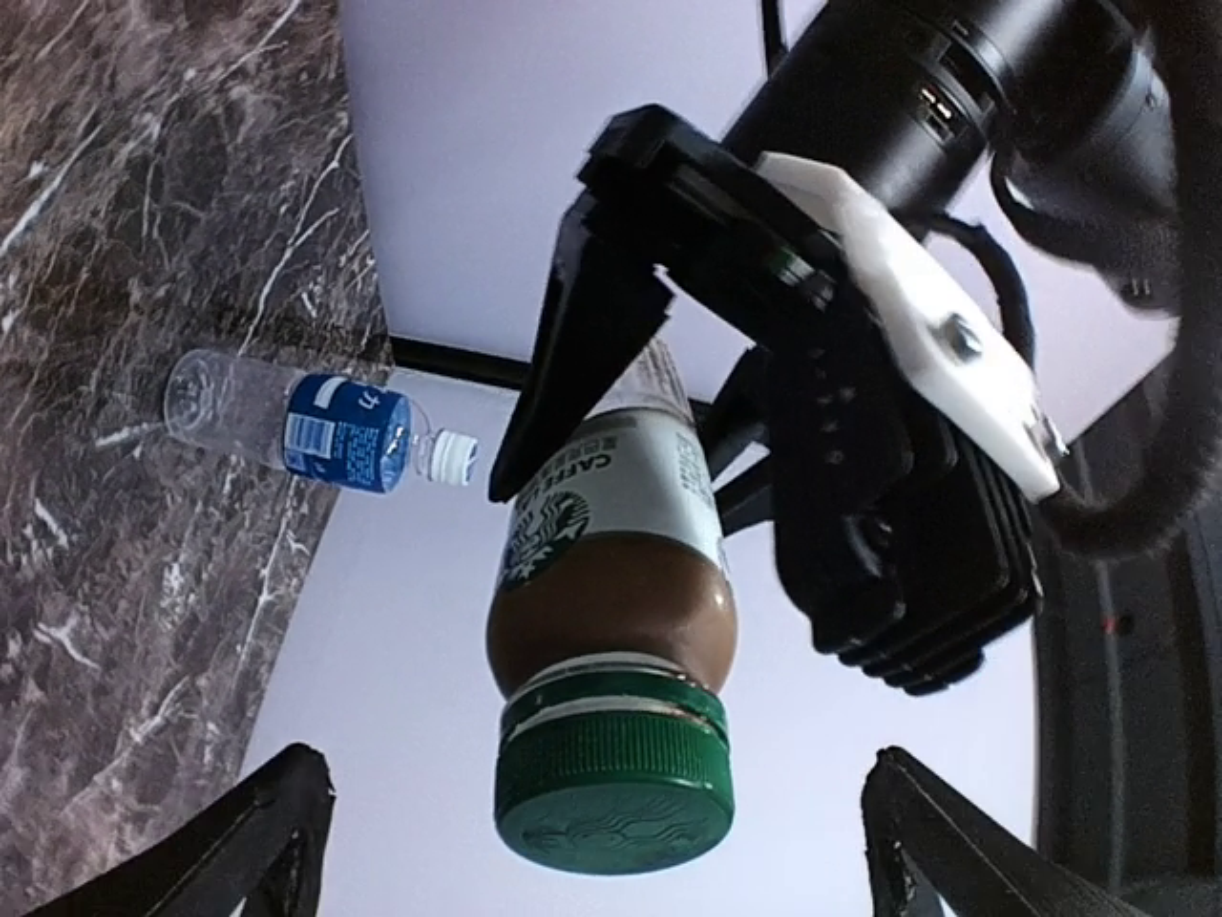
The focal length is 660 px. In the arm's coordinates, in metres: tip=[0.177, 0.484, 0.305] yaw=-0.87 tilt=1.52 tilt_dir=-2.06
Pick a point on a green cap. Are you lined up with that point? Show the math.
Green cap: pixel (617, 788)
Spot straight below the gripper: (595, 792)
Error right in the picture ≈ 0.003 m
Error up in the picture ≈ 0.004 m
Picture right, in the arm's axes = (cos(yaw), sin(yaw)) = (cos(-0.87), sin(-0.87)) = (0.645, -0.764)
Picture up, in the arm's axes = (-sin(yaw), cos(yaw)) = (0.764, 0.645)
Move = error right × picture right + error up × picture up = 0.003 × (0.645, -0.764) + 0.004 × (0.764, 0.645) = (0.005, 0.000) m
Target = tip + move = (0.177, 0.484) + (0.005, 0.000) = (0.182, 0.484) m
Length of the move = √(0.005² + 0.000²) = 0.005 m
Lined up (within 0.02 m)? 0.005 < 0.02, so yes
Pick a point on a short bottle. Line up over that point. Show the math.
Short bottle: pixel (340, 430)
Spot straight below the gripper: (595, 792)
Error right in the picture ≈ 0.032 m (as if seen from straight overhead; perspective puts the point's pixel left of the landing spot)
Error up in the picture ≈ -0.264 m (as if seen from straight overhead; perspective puts the point's pixel above the landing spot)
Picture right, in the arm's axes = (cos(yaw), sin(yaw)) = (cos(-0.87), sin(-0.87)) = (0.645, -0.764)
Picture up, in the arm's axes = (-sin(yaw), cos(yaw)) = (0.764, 0.645)
Move = error right × picture right + error up × picture up = 0.032 × (0.645, -0.764) + (-0.264) × (0.764, 0.645) = (-0.181, -0.195) m
Target = tip + move = (0.177, 0.484) + (-0.181, -0.195) = (-0.004, 0.289) m
Length of the move = √((-0.181)² + (-0.195)²) = 0.266 m
Lined up before the move (within 0.02 m)? 0.266 ≥ 0.02, so no
